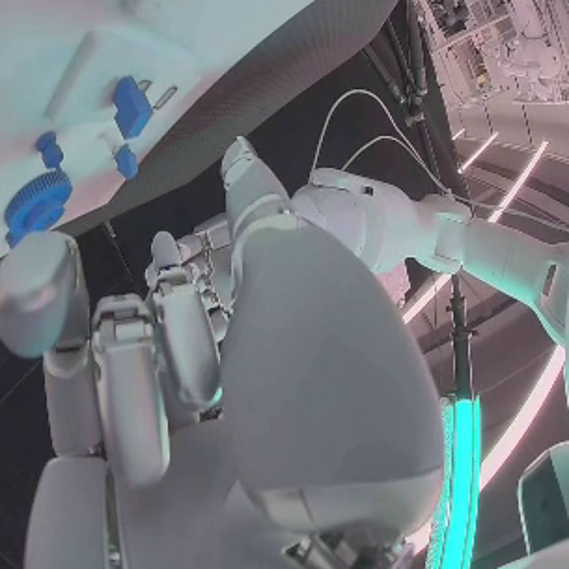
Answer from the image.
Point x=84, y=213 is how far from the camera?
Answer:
26.5 cm
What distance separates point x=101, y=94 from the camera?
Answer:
10.5 cm
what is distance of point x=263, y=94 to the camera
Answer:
39.7 cm
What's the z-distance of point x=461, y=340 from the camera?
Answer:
63.3 cm
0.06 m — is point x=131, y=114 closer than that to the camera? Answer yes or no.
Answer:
No
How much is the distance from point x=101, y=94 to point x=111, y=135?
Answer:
6.2 cm
